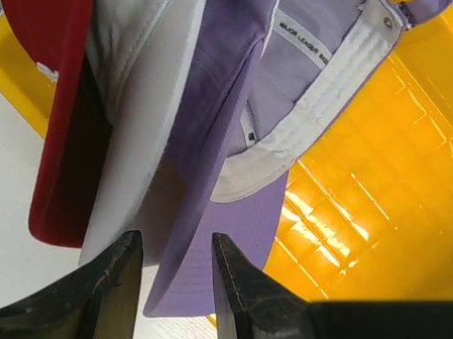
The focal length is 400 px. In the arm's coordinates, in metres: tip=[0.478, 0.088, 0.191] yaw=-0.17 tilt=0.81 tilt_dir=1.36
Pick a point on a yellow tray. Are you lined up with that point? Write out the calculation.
Yellow tray: at (403, 203)
Where the gripper would land, going straight down: (176, 237)
Offset right in the image ≈ 0.182 m
Offset up in the image ≈ 0.000 m
Image right, in the arm's axes = (cos(yaw), sin(yaw)) = (cos(-0.17), sin(-0.17)) = (0.986, -0.169)
Image up, in the arm's axes = (-sin(yaw), cos(yaw)) = (0.169, 0.986)
Move = offset right × image right + offset up × image up = 0.182 × (0.986, -0.169) + 0.000 × (0.169, 0.986) = (0.179, -0.031) m
Target = tip + move = (0.478, 0.088) + (0.179, -0.031) = (0.657, 0.057) m
Distance to move = √(0.179² + (-0.031)²) = 0.182 m
Lined up (within 0.02 m)? 0.182 ≥ 0.02, so no
